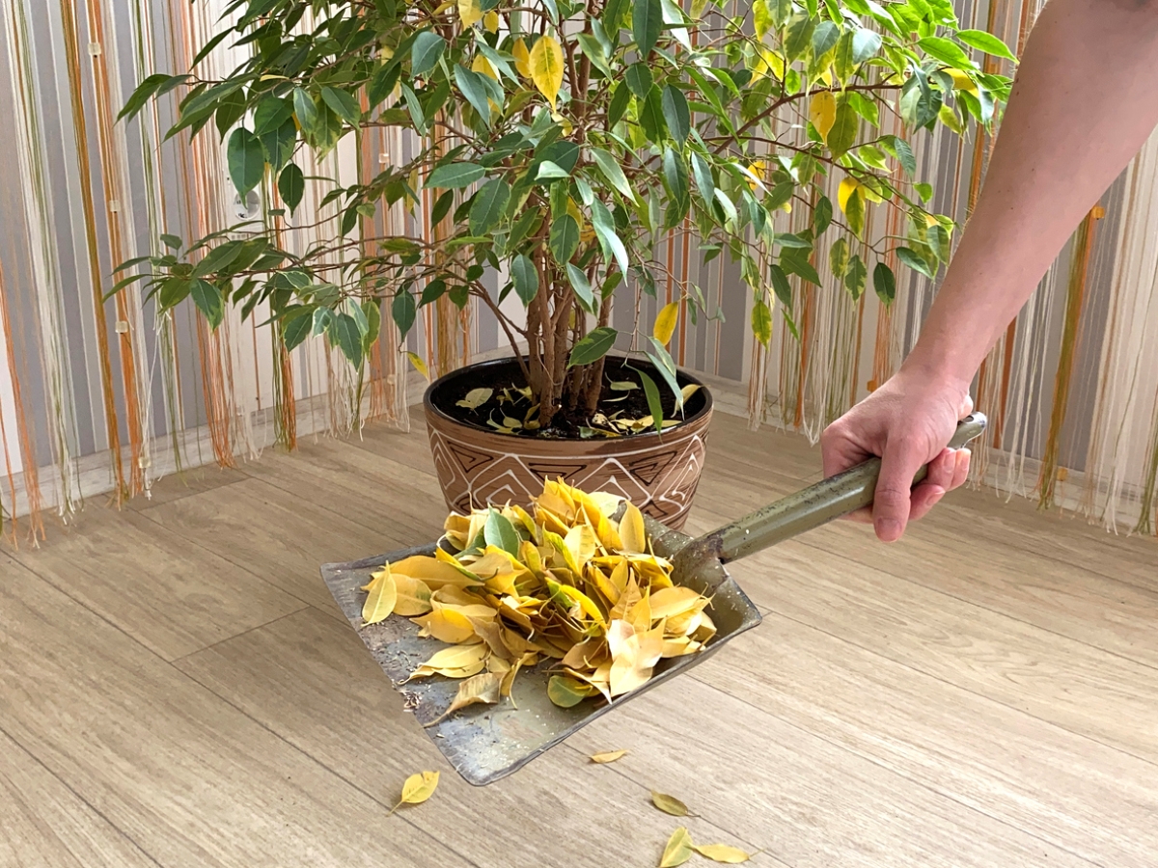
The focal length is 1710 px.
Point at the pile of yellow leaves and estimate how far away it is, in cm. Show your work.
Position in the image: (543, 600)
Edge pixels: (363, 589), (706, 603)
Size in the image = sqrt((706 - 363)**2 + (603 - 589)**2) = 343 px
True size ~ 23.5 cm
Distance from the camera = focal length * true size / size in the image = 1710 * 23.5 / 343 = 117.2 cm
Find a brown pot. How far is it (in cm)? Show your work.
Position in the image: (571, 461)
Edge pixels: (429, 438), (701, 470)
Size in the image = sqrt((701 - 429)**2 + (470 - 438)**2) = 274 px
True size ~ 24.9 cm
Distance from the camera = focal length * true size / size in the image = 1710 * 24.9 / 274 = 155.4 cm
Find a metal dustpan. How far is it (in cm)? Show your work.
Position in the image: (544, 718)
Edge pixels: (410, 705), (984, 427)
Size in the image = sqrt((984 - 410)**2 + (705 - 427)**2) = 638 px
True size ~ 42.7 cm
Distance from the camera = focal length * true size / size in the image = 1710 * 42.7 / 638 = 114.4 cm
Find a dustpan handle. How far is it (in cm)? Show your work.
Position in the image: (814, 503)
Edge pixels: (712, 550), (983, 427)
Size in the image = sqrt((983 - 712)**2 + (550 - 427)**2) = 298 px
True size ~ 20.0 cm
Distance from the camera = focal length * true size / size in the image = 1710 * 20.0 / 298 = 114.8 cm
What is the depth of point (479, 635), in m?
1.152
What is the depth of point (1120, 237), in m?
1.853
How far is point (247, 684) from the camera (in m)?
1.545
